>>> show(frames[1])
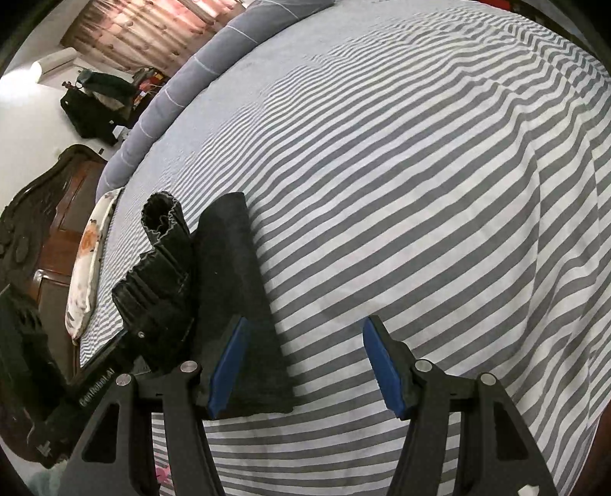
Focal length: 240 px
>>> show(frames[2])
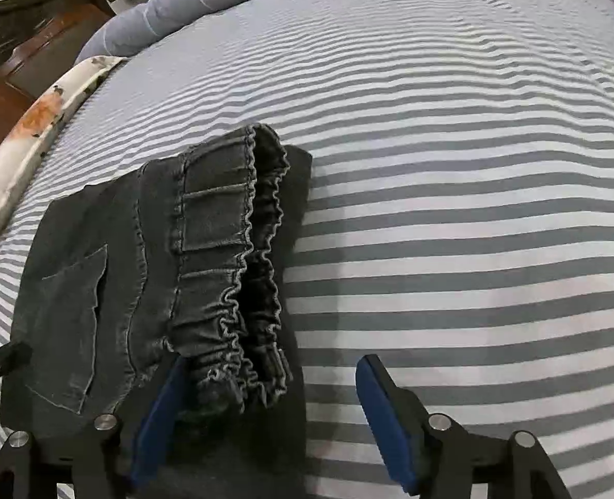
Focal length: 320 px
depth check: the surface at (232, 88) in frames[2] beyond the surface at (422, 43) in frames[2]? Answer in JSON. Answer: {"value": true}
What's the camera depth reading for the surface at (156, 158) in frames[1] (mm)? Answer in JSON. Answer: {"value_mm": 643}
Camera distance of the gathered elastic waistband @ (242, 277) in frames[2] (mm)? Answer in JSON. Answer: {"value_mm": 127}
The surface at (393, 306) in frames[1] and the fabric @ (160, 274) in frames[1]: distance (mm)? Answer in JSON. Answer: {"value_mm": 171}
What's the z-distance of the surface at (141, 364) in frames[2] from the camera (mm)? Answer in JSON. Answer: {"value_mm": 133}
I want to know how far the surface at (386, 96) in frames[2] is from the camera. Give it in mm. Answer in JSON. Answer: {"value_mm": 221}
